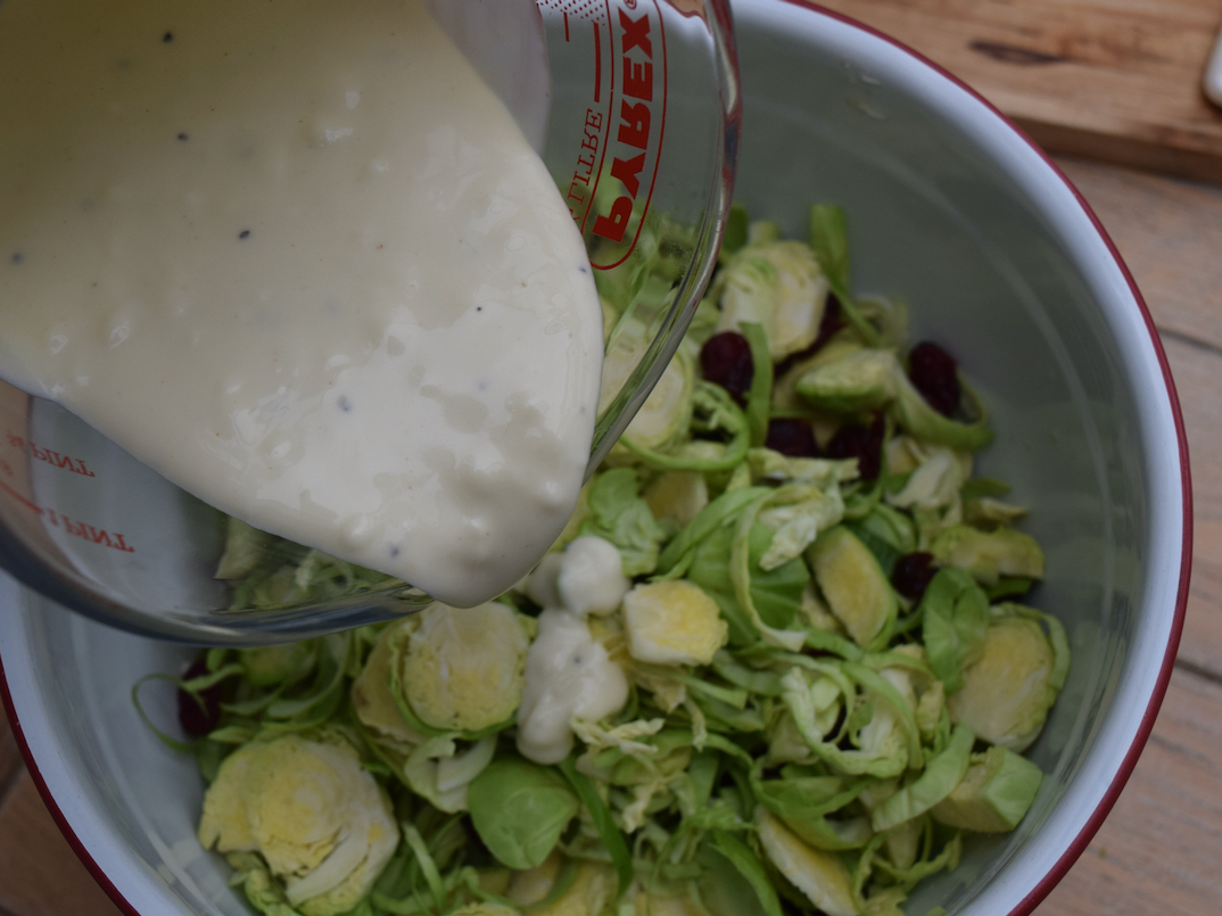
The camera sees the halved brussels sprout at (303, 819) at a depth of 27.3 centimetres.
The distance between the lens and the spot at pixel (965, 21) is 33.1 centimetres.
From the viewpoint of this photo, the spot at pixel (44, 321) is 21.3 centimetres away.
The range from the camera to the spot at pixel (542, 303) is 22.5 centimetres.
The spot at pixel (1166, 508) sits 25.1 centimetres from the camera.
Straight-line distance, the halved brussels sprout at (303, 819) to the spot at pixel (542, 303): 11.4 centimetres.
